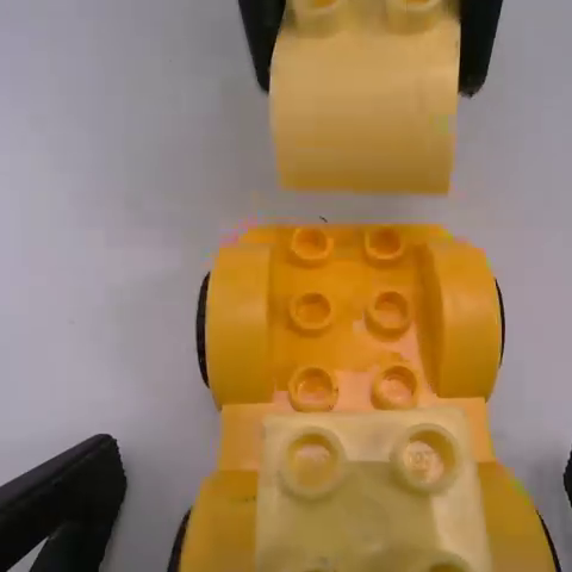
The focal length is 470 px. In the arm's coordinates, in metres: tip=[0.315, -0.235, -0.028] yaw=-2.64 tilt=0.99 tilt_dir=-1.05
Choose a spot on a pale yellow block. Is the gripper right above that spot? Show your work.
Pale yellow block: at (371, 507)
Going straight down, the gripper lands at: (346, 459)
Gap right in the picture ≈ 0.004 m
Gap up in the picture ≈ -0.011 m
Picture right, in the arm's axes = (cos(yaw), sin(yaw)) = (cos(-2.64), sin(-2.64)) = (-0.877, -0.481)
Picture up, in the arm's axes = (-sin(yaw), cos(yaw)) = (0.481, -0.877)
Move = gap right · picture right + gap up · picture up = 0.004 · (-0.877, -0.481) + (-0.011) · (0.481, -0.877) = (-0.009, 0.008) m
New position = tip + move = (0.315, -0.235) + (-0.009, 0.008) = (0.306, -0.227) m
Distance to move = √((-0.009)² + 0.008²) = 0.012 m
Lined up (within 0.02 m)? 0.012 < 0.02, so yes
